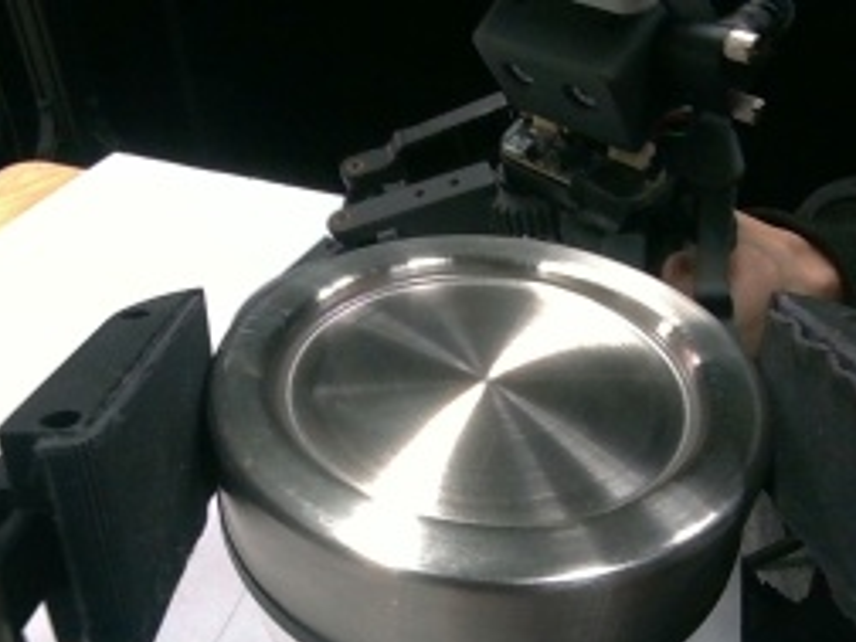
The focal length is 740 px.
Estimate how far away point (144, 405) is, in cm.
8.2
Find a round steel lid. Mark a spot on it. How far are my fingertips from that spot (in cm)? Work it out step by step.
Where the fingertips would meet: pixel (471, 376), depth ≈ 10.8 cm
Round steel lid: pixel (484, 409), depth ≈ 10.2 cm
Forward = object depth − fingertip depth = 10.2 − 10.8 = -0.6 cm
Right of the fingertips ≈ 0.2 cm
Down from the fingertips ≈ 0.5 cm
Distance = √(forward² + right² + down²) = √((-0.6)² + 0.2² + 0.5²) = 0.8 cm
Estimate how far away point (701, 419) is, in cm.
9.9
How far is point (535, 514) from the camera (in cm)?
8.8
